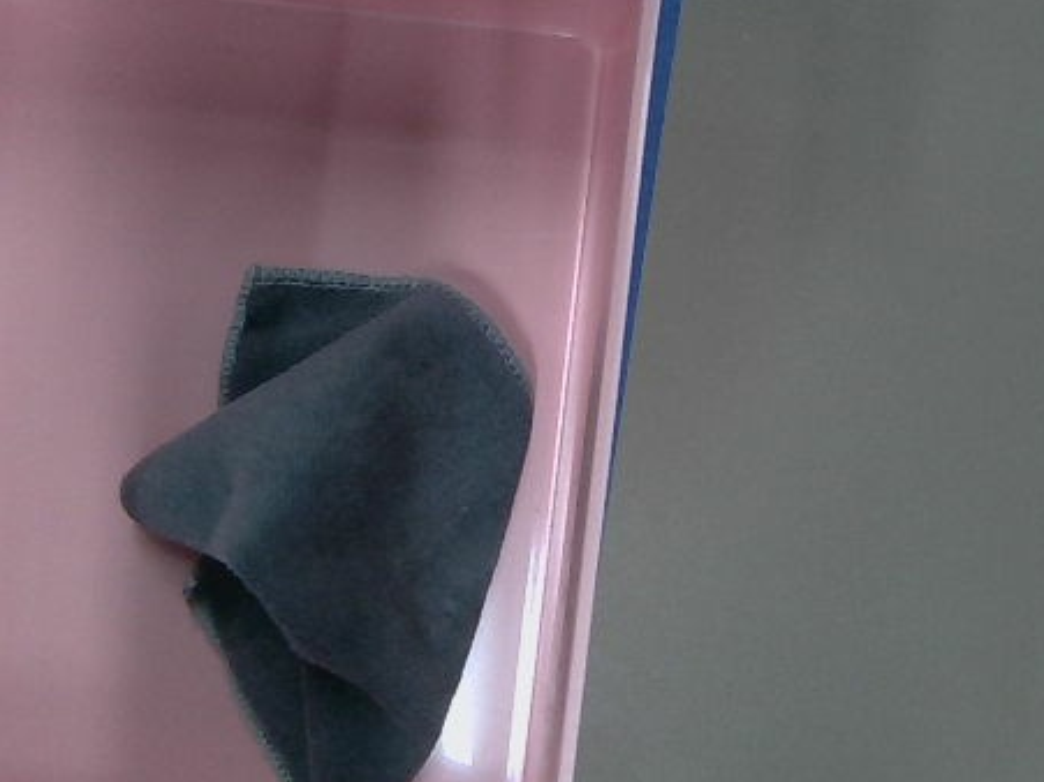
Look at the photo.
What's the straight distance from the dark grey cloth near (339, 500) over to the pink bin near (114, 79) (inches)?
6 inches
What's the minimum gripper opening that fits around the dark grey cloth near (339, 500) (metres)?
0.12 metres
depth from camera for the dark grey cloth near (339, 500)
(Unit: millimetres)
324 millimetres
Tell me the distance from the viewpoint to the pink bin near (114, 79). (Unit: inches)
14 inches
